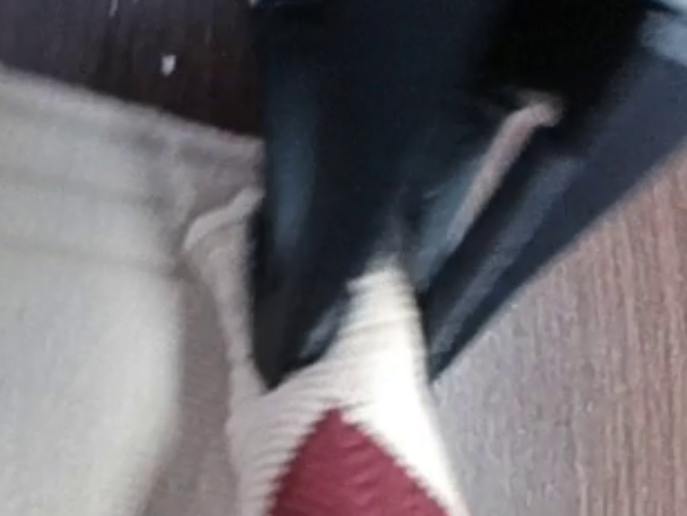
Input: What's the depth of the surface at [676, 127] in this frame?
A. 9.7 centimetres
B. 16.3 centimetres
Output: A. 9.7 centimetres
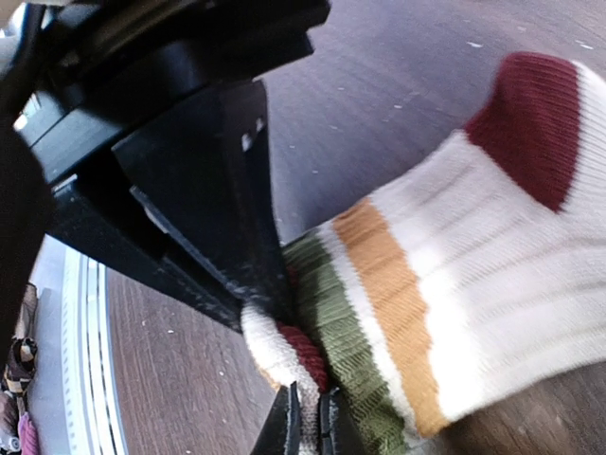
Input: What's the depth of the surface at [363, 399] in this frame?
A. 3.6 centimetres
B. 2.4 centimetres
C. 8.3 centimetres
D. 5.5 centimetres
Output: C. 8.3 centimetres
